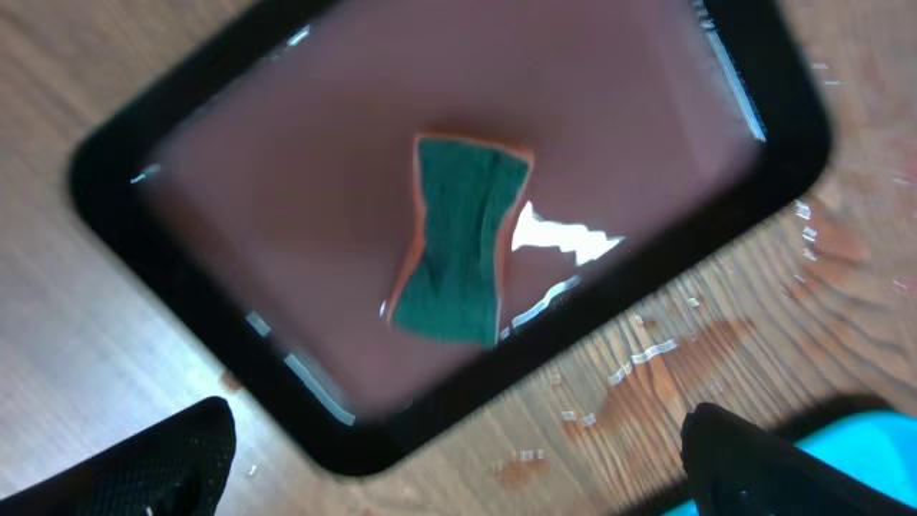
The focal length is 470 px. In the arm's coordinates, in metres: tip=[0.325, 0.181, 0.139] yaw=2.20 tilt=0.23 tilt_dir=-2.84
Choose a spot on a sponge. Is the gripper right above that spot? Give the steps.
Sponge: at (459, 237)
Spot straight below the gripper: (436, 262)
Gap right in the picture ~ 0.011 m
Gap up in the picture ~ 0.013 m
Picture right, in the arm's axes = (cos(yaw), sin(yaw)) = (cos(2.20), sin(2.20)) = (-0.589, 0.808)
Picture up, in the arm's axes = (-sin(yaw), cos(yaw)) = (-0.808, -0.589)
Move = gap right * picture right + gap up * picture up = 0.011 * (-0.589, 0.808) + 0.013 * (-0.808, -0.589) = (-0.017, 0.001) m
Goal = tip + move = (0.325, 0.181) + (-0.017, 0.001) = (0.308, 0.182) m
Length of the move = sqrt((-0.017)**2 + 0.001**2) = 0.017 m
Lined up (within 0.02 m)? 0.017 < 0.02, so yes
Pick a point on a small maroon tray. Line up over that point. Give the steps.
Small maroon tray: at (131, 165)
Spot straight below the gripper: (436, 262)
Gap right in the picture ~ -0.132 m
Gap up in the picture ~ 0.047 m
Picture right, in the arm's axes = (cos(yaw), sin(yaw)) = (cos(2.20), sin(2.20)) = (-0.589, 0.808)
Picture up, in the arm's axes = (-sin(yaw), cos(yaw)) = (-0.808, -0.589)
Move = gap right * picture right + gap up * picture up = -0.132 * (-0.589, 0.808) + 0.047 * (-0.808, -0.589) = (0.040, -0.134) m
Goal = tip + move = (0.325, 0.181) + (0.040, -0.134) = (0.365, 0.047) m
Length of the move = sqrt(0.040**2 + (-0.134)**2) = 0.140 m
Lined up before moving (within 0.02 m)? 0.140 >= 0.02, so no
